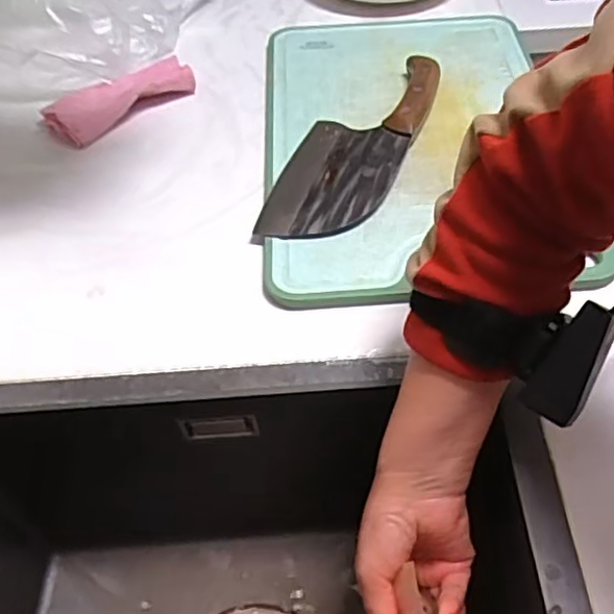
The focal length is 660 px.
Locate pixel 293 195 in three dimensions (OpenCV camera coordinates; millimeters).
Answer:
(-10, -95, 565)

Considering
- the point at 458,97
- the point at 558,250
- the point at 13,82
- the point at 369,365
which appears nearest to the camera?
the point at 558,250

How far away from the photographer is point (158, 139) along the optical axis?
656mm

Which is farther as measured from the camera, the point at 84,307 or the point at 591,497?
the point at 84,307

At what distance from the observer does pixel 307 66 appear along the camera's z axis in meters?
0.727

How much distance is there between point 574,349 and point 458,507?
0.406 feet

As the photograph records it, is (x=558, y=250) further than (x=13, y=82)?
No

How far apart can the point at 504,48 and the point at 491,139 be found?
18.08 inches

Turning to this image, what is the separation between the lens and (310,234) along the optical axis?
1.751ft

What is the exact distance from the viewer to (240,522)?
0.594m

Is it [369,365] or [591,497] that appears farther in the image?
[369,365]

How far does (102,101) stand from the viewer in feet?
2.184

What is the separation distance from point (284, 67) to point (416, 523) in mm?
525

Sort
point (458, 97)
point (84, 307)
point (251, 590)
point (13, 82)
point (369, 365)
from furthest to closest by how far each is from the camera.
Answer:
1. point (13, 82)
2. point (458, 97)
3. point (251, 590)
4. point (84, 307)
5. point (369, 365)

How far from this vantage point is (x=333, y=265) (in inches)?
20.31

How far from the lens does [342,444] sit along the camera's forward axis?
21.14 inches

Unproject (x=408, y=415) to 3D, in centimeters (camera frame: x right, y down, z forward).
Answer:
(6.2, 6.5, 39.7)

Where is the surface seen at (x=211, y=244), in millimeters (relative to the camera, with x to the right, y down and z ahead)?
(-79, -53, 567)

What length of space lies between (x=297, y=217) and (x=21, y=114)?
0.334 m

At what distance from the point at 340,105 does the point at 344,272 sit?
232 millimetres

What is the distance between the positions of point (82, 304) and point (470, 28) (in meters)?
0.535

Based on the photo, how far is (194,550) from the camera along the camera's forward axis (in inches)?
23.95

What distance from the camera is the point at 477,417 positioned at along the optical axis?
0.389 meters
